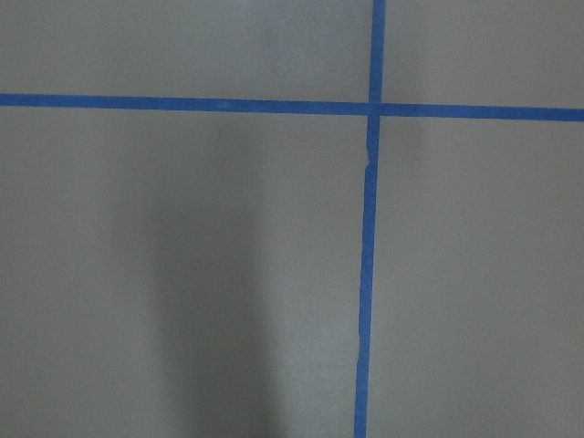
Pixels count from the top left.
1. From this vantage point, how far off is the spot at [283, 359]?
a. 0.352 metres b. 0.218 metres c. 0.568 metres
a
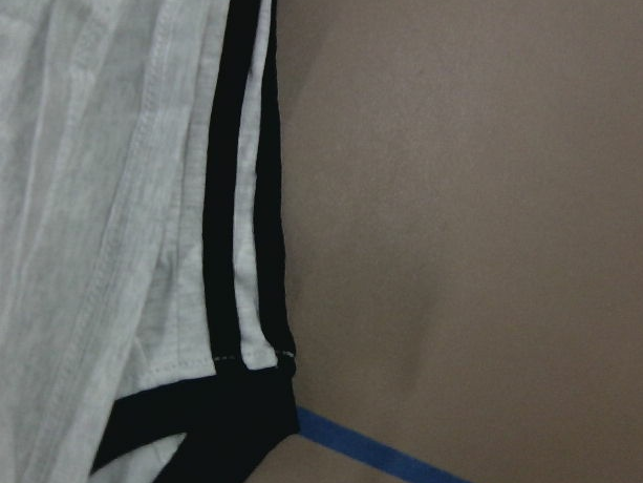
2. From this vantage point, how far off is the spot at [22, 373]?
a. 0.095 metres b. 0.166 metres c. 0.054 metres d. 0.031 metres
b
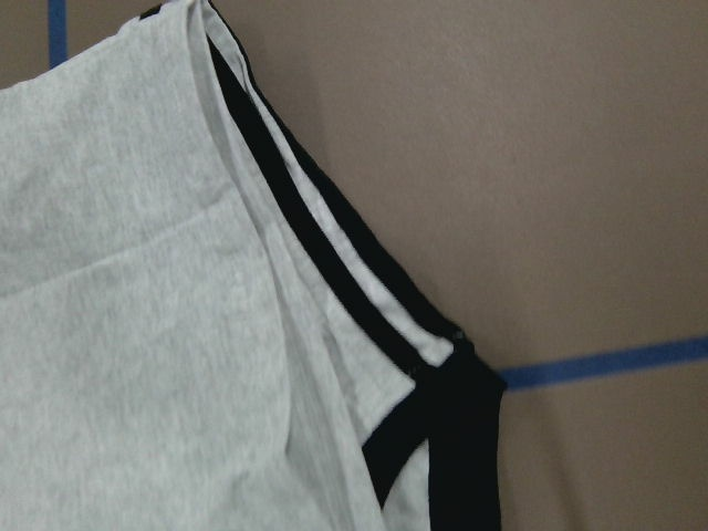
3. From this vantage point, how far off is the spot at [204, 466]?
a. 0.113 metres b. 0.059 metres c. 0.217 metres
c
